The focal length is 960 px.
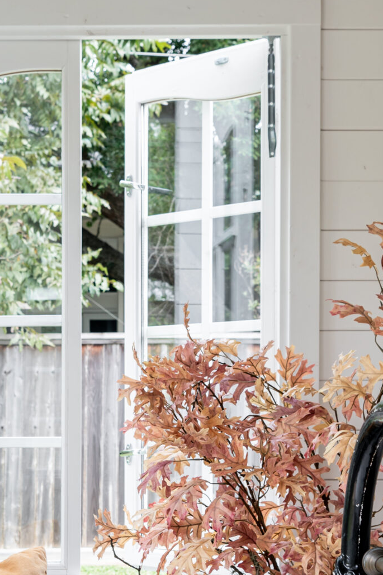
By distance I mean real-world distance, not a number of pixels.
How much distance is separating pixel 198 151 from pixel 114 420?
0.85 metres

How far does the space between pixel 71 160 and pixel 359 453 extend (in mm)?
1832

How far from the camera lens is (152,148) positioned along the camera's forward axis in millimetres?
3055

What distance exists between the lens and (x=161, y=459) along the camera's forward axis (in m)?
2.01

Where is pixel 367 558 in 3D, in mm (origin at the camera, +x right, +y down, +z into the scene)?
(201, 308, 1088)

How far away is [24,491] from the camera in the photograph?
105 inches

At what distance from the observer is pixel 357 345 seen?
8.81 ft

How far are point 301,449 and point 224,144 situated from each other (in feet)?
4.02

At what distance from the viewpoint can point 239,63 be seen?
2.93 meters

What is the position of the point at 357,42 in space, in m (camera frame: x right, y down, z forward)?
(0.44, -0.65, 2.79)

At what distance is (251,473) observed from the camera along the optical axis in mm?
2055

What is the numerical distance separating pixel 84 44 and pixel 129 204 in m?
0.99

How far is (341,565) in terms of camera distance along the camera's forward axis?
115cm

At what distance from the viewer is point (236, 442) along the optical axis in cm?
200

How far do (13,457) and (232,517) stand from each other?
931mm

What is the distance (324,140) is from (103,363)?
922 millimetres

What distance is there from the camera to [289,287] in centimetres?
269

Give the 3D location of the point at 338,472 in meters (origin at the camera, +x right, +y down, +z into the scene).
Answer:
(0.35, 0.44, 2.30)

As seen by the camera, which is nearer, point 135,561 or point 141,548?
point 141,548

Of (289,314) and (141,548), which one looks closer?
(141,548)
